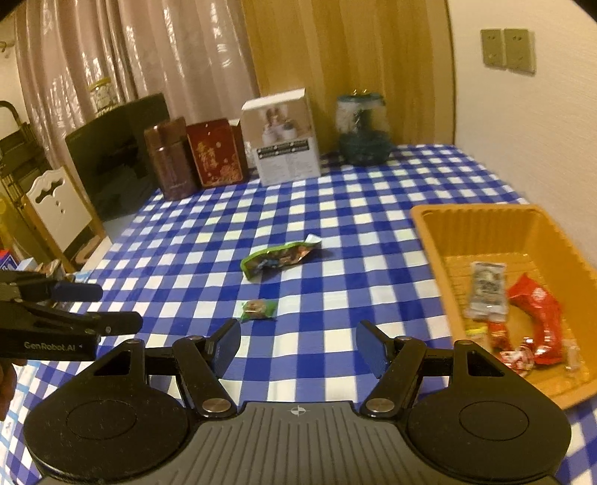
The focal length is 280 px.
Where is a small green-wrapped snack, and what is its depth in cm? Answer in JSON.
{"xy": [278, 256], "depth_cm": 35.9}
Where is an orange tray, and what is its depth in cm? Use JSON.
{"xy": [519, 236], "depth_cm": 29.4}
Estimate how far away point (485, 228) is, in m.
0.302
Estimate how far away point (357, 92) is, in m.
0.579
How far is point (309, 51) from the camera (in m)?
0.519
